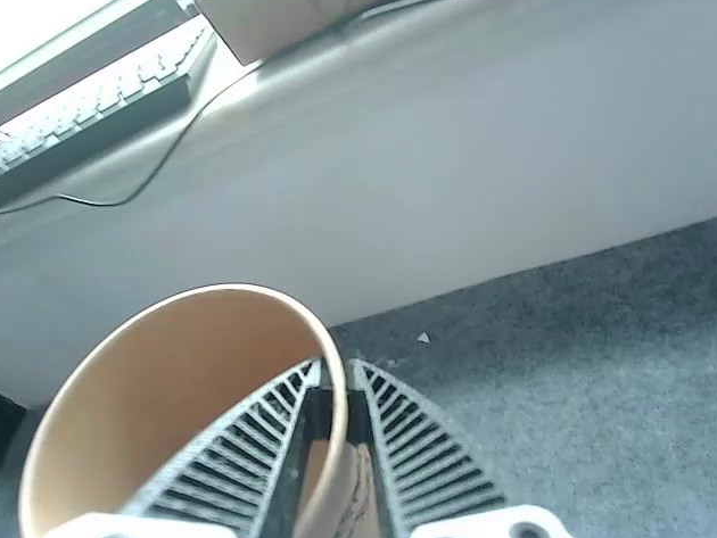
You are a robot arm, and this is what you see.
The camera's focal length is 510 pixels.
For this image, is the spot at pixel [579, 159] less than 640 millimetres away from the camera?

Yes.

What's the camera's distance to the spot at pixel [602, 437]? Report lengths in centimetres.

Roughly 34.4 centimetres.

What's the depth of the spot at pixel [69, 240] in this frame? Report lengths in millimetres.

Roughly 453 millimetres.

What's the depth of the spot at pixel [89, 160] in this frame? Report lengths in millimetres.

Roughly 390 millimetres.

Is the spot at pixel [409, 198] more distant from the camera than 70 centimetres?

No.

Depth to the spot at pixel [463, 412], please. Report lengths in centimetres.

Roughly 40.6 centimetres.

